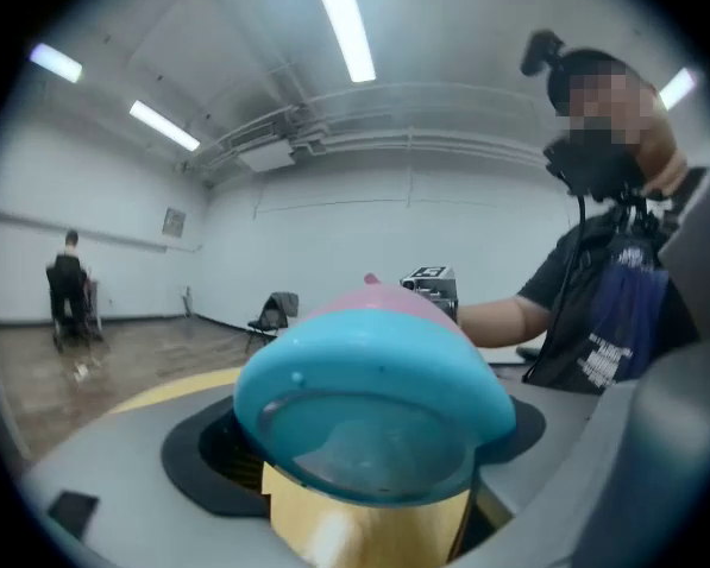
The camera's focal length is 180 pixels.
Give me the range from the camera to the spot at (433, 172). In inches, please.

Roughly 90.5 in from the viewpoint.

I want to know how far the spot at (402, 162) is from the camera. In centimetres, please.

Around 242.7 cm.

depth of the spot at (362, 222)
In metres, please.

That's 2.558 m.

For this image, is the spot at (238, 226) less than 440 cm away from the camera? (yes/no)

Yes

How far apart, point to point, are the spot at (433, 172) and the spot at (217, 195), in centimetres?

I'd say 468.9 cm.

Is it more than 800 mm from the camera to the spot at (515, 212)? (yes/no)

Yes

